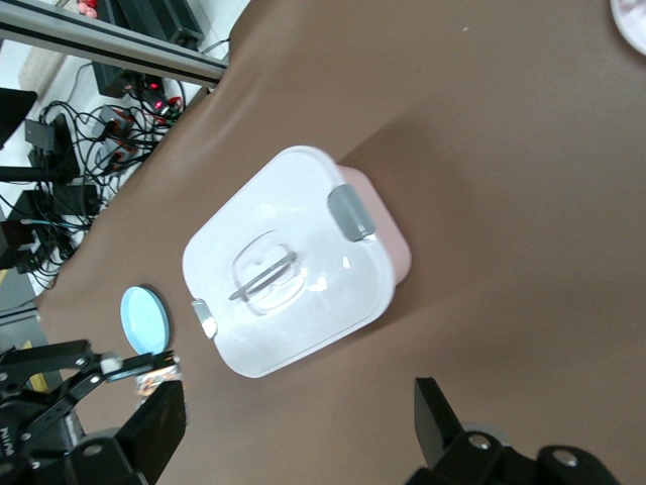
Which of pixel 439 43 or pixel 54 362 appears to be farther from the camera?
pixel 439 43

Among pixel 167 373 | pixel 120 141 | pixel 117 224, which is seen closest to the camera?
pixel 167 373

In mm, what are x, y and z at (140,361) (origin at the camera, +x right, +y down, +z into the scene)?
(-175, 111, 367)

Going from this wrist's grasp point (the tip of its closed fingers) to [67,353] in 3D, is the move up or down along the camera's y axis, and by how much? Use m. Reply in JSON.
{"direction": "down", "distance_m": 0.035}

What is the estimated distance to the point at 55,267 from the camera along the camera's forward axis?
123.0 centimetres

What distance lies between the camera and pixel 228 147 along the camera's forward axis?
0.74 meters

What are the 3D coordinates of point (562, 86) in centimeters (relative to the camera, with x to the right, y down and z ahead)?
(27.3, -18.2, 44.5)

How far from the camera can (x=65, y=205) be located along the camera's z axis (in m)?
1.09

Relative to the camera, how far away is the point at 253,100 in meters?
0.69

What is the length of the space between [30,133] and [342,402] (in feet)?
3.62

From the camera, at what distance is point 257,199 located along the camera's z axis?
51.9cm

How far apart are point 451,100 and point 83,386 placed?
0.52 meters

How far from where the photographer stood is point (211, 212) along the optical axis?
0.79m

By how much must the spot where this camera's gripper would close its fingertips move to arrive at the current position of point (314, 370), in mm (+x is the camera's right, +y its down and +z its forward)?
(-9, 169, 545)

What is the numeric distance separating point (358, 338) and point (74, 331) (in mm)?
1033

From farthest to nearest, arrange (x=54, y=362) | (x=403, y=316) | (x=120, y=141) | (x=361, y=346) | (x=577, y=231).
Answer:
1. (x=120, y=141)
2. (x=361, y=346)
3. (x=403, y=316)
4. (x=577, y=231)
5. (x=54, y=362)

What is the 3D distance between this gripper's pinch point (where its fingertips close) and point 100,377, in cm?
26.9

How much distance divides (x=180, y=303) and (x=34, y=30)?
588 mm

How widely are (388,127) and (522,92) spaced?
0.582 ft

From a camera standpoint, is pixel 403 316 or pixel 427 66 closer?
pixel 427 66

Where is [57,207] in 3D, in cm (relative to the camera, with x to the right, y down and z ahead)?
(-77.6, -10.5, 111.9)

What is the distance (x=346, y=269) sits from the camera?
0.46 meters

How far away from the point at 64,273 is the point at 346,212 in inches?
44.45

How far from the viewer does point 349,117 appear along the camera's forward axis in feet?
1.96

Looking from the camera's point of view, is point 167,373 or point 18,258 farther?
point 18,258

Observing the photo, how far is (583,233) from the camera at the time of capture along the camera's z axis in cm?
45.5

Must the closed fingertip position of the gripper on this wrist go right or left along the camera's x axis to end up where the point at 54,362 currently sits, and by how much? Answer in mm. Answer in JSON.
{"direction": "left", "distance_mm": 221}
